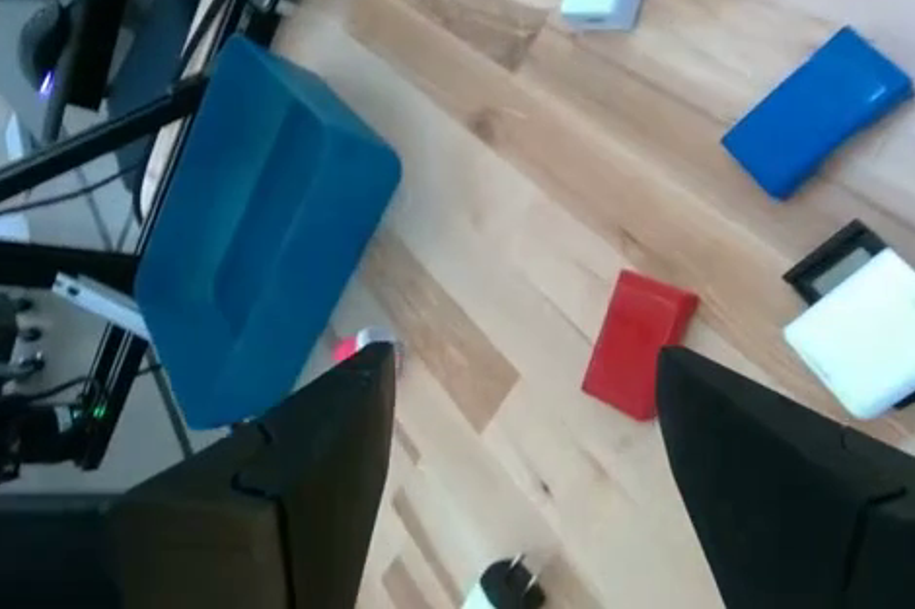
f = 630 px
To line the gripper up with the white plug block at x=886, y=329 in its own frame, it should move 12.4 cm to the right and 3.6 cm down.
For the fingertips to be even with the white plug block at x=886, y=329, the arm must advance 8.6 cm.
